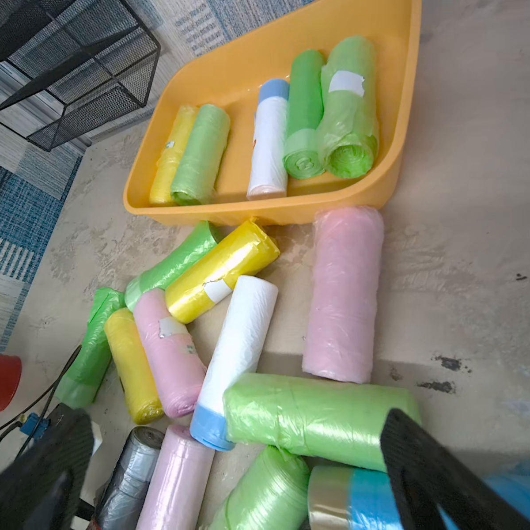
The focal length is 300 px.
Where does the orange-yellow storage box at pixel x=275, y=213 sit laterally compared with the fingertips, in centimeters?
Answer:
3.6 centimeters to the right
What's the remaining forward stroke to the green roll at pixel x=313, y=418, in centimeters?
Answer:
8.2 centimeters
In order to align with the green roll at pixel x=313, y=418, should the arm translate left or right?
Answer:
right
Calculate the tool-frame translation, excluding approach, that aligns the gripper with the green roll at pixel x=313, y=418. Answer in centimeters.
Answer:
5.4 centimeters to the right / 9.9 centimeters down
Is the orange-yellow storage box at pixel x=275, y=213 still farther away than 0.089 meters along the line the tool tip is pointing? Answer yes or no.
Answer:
yes
